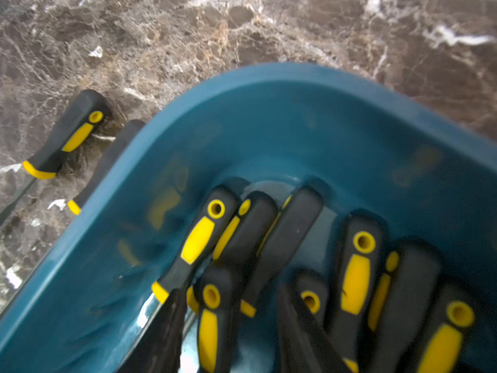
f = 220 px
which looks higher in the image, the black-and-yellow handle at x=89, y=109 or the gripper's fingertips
the black-and-yellow handle at x=89, y=109

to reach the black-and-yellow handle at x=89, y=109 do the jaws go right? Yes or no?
no

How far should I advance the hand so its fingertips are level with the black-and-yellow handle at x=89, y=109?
approximately 72mm

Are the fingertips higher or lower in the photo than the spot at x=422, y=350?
higher

